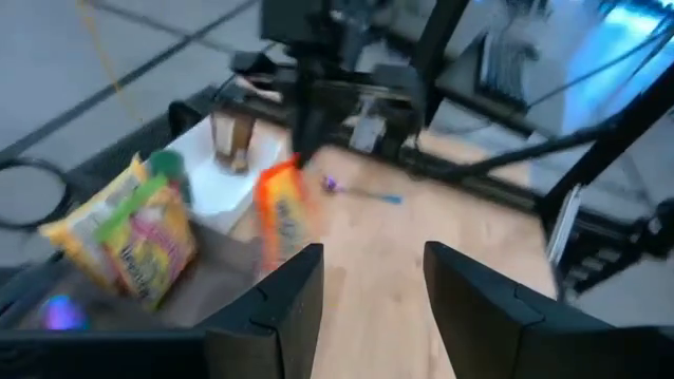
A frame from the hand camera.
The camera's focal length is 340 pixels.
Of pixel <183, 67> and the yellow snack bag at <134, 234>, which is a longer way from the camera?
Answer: Pixel <183, 67>
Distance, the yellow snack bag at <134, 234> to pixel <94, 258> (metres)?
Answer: 0.054m
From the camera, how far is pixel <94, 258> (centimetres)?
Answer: 36.9cm
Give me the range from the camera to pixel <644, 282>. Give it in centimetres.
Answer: 192.6cm
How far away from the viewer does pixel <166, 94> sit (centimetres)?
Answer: 210.7cm
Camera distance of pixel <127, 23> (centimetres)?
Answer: 254.7cm
